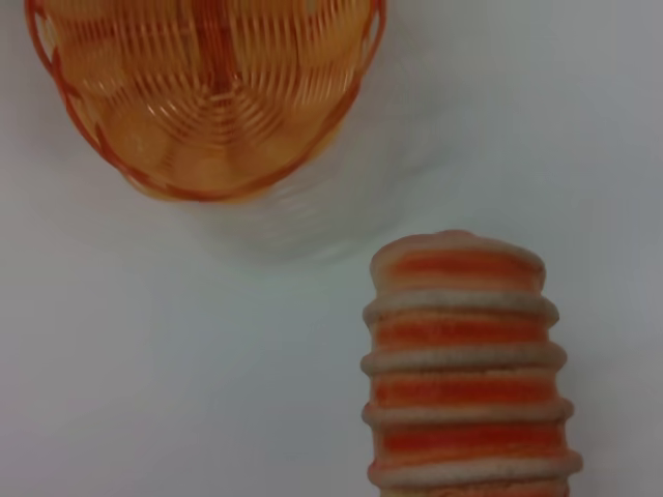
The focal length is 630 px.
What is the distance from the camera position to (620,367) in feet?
0.895

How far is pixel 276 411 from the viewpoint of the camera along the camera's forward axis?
0.255 metres

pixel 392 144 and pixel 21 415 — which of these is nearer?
pixel 21 415

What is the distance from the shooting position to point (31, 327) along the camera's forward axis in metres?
0.251

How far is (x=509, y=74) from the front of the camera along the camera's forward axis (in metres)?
0.290

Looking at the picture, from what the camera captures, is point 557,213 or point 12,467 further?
point 557,213

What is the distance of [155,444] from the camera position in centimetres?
24.8

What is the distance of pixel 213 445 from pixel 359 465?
59 millimetres

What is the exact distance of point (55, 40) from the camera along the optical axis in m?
0.227

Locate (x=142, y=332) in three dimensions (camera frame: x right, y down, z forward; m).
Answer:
(-0.079, 0.033, 0.255)

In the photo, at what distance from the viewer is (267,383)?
256 mm

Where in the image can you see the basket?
(207,93)

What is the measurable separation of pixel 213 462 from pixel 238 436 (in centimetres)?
1.3

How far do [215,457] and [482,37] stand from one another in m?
0.217

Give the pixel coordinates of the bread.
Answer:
[466,373]

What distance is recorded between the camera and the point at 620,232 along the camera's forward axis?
28.2 cm

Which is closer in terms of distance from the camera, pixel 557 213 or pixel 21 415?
pixel 21 415

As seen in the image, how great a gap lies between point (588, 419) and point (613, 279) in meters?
0.062

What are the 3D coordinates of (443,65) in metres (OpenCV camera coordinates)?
(0.048, -0.084, 0.287)
